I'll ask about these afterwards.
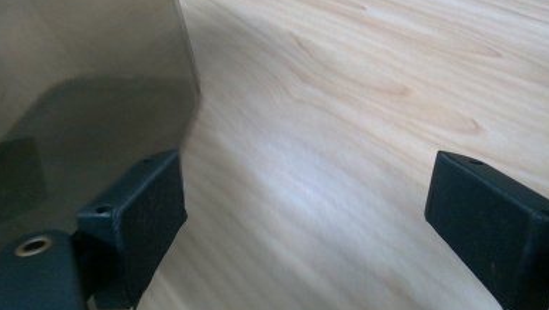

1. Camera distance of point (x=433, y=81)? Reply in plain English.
About 0.184 meters.
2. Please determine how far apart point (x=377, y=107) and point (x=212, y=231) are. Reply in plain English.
0.113 meters
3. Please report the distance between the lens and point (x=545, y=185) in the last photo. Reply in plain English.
Looks like 0.139 meters.
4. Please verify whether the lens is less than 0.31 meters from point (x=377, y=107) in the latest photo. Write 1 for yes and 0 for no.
1
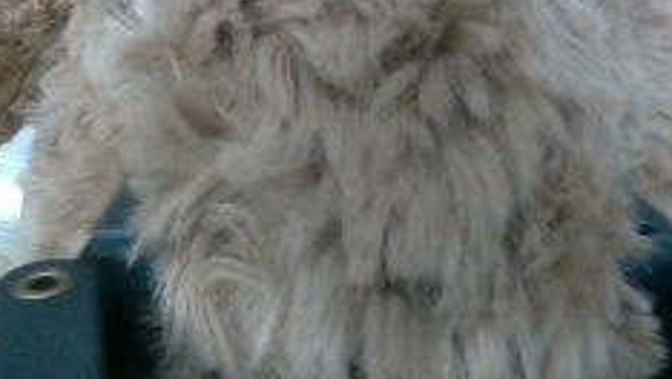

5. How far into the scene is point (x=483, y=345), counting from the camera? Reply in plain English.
Roughly 0.071 meters from the viewpoint.
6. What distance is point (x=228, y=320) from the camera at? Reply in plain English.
0.071 meters from the camera.
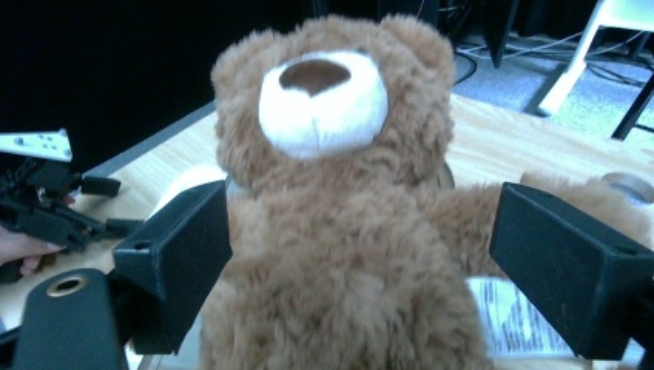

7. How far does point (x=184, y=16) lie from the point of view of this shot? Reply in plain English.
Its depth is about 1.131 meters.
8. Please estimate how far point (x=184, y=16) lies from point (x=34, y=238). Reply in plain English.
~1.039 meters
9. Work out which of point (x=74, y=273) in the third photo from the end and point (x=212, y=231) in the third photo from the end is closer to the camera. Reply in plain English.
Point (x=74, y=273) in the third photo from the end is closer to the camera.
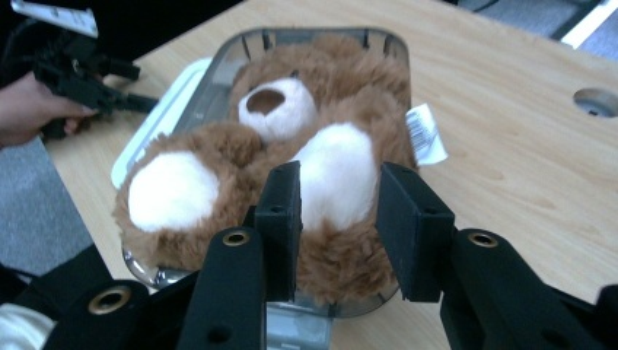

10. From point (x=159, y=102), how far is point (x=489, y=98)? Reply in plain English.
About 0.430 meters, straight-line.
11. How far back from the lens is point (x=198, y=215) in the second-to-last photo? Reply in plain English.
Estimated at 0.078 meters.
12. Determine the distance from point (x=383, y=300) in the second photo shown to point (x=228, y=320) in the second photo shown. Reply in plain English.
0.018 meters or so.
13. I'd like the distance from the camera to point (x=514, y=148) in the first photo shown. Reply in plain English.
0.151 meters from the camera.
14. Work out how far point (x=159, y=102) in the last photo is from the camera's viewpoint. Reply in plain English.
It's about 0.435 meters away.
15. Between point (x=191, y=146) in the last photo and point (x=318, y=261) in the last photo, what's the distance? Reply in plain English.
Just about 0.100 meters.
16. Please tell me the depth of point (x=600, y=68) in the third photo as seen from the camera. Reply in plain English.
Roughly 1.617 meters.
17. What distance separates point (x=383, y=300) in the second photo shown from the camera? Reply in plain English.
Around 0.071 meters.
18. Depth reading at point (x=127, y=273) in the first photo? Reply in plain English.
The camera is 0.065 meters from point (x=127, y=273) in the first photo.
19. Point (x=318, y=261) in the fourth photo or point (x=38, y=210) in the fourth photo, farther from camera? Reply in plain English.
Point (x=38, y=210) in the fourth photo, it's more distant.
